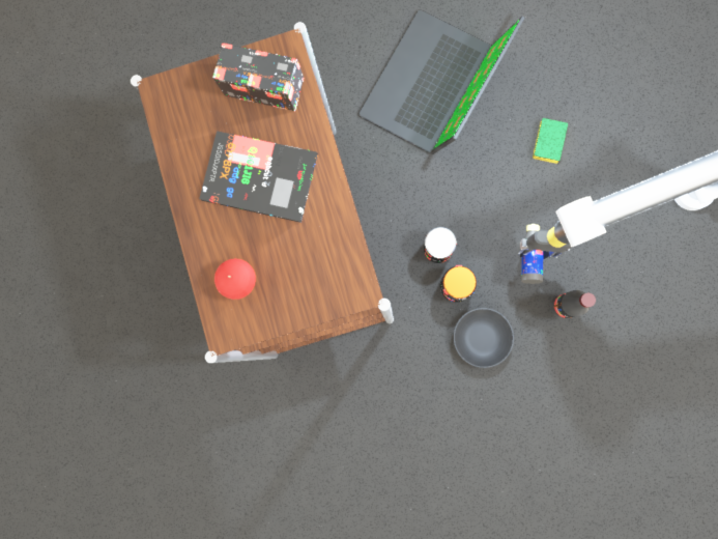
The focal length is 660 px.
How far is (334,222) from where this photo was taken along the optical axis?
1.139m

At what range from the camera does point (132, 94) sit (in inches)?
70.66

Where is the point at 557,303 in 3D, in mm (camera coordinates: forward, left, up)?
(1576, -473, -80)

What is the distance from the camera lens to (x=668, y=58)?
5.622ft

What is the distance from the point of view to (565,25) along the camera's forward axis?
1742 millimetres

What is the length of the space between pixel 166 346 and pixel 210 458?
1.014 feet

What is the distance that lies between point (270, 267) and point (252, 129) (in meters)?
0.249

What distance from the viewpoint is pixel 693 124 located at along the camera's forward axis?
1689 millimetres

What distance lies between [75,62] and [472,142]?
43.43 inches

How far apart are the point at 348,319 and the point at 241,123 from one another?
42.3 cm

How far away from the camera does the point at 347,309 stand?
111.9cm

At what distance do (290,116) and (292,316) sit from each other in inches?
13.84

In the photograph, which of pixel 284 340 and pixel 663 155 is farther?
pixel 663 155

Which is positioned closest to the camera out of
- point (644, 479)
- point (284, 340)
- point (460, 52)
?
point (284, 340)

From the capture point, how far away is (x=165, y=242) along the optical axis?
1.739 metres

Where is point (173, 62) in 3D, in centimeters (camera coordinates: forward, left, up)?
(179.8, 50.3, 56.0)

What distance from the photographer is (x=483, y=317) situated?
1653 millimetres

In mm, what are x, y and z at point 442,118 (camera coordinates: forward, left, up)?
(1719, -216, 389)

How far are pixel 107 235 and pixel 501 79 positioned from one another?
1117 millimetres

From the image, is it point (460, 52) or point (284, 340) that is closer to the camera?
point (284, 340)

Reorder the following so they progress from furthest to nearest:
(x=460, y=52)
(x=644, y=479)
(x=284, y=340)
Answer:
(x=460, y=52) > (x=644, y=479) > (x=284, y=340)

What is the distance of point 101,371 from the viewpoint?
1708 millimetres
